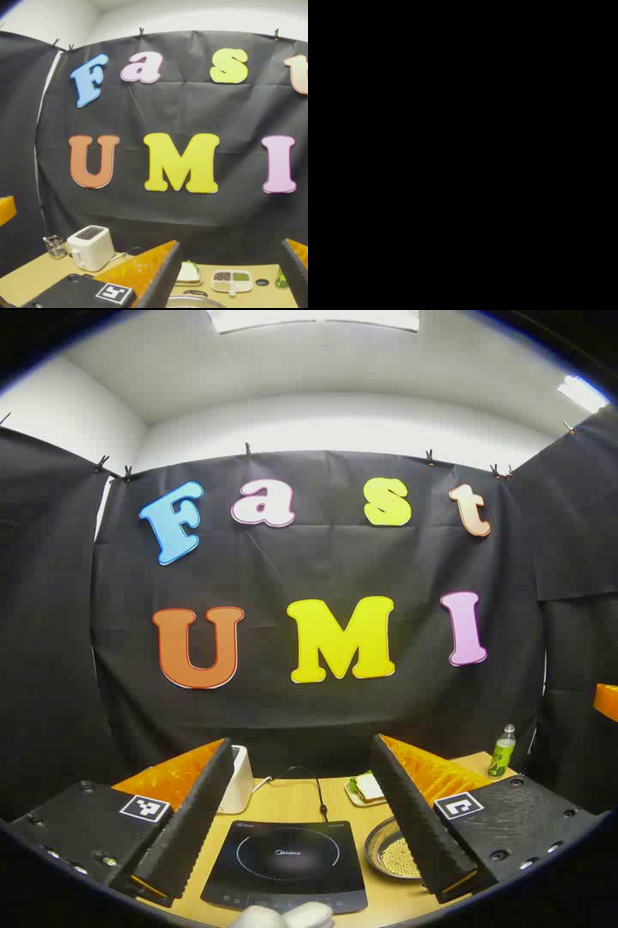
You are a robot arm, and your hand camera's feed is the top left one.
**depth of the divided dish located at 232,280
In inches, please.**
23 inches.

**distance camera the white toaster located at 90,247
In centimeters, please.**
72 centimeters.

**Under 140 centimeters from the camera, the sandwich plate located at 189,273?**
Yes.

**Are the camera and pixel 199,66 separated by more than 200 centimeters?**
No.

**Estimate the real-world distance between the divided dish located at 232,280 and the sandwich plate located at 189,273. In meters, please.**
0.17 meters.

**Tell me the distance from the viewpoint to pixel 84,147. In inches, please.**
41 inches.

